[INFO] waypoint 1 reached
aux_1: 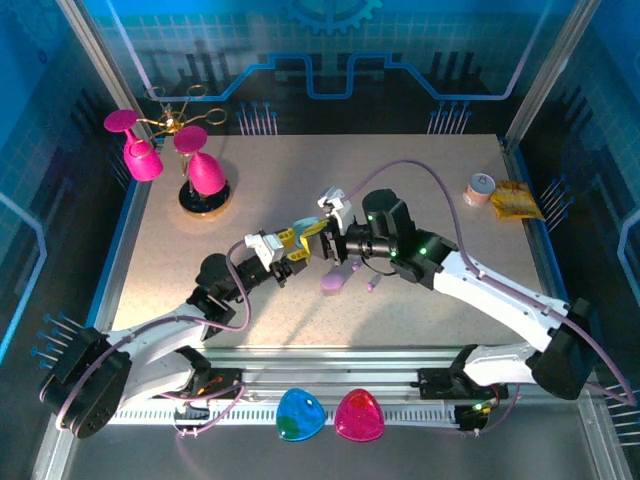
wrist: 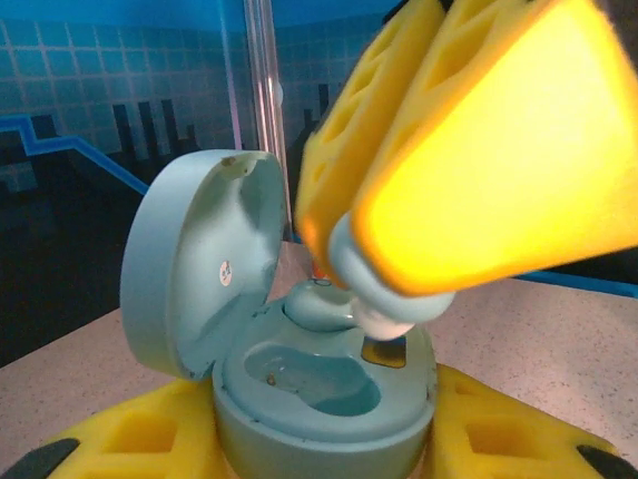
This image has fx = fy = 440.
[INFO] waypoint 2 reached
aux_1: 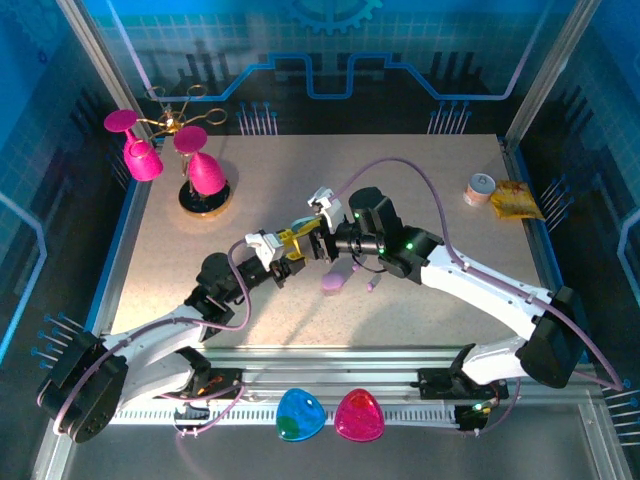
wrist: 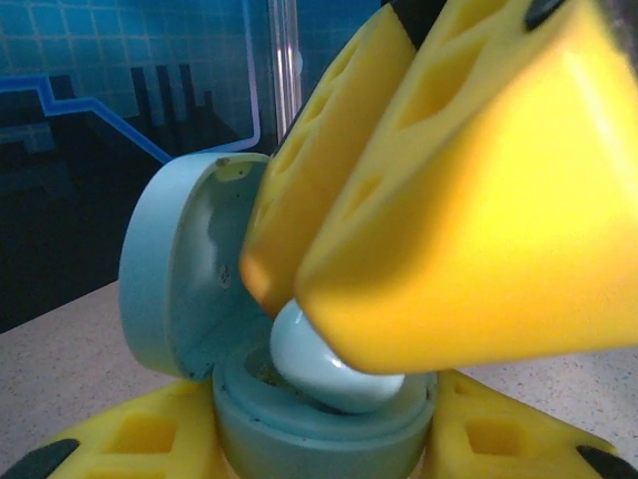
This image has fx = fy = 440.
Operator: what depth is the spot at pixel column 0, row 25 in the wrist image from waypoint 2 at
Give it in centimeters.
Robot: 47.9 centimeters.
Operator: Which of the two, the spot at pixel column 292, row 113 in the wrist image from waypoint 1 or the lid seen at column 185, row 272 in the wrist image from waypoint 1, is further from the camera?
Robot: The spot at pixel column 292, row 113 in the wrist image from waypoint 1.
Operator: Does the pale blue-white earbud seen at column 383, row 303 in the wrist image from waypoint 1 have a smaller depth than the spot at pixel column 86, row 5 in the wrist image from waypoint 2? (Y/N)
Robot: Y.
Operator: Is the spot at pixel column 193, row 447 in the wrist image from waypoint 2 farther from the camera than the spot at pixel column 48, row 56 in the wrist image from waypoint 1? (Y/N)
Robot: N.
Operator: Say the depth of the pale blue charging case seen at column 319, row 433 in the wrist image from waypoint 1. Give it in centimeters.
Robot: 5.8 centimeters.
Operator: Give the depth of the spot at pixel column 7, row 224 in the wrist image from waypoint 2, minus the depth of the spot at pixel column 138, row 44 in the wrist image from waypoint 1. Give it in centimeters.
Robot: -12.2 centimeters.
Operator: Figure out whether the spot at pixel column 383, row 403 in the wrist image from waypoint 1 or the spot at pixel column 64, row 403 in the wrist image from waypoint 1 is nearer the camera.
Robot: The spot at pixel column 383, row 403 in the wrist image from waypoint 1.
